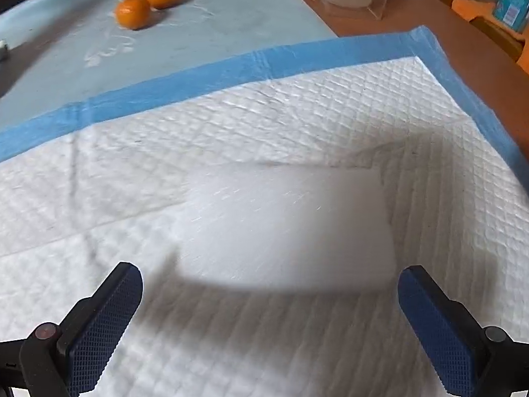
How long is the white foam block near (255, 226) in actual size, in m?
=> 0.104
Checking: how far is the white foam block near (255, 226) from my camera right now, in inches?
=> 5.7
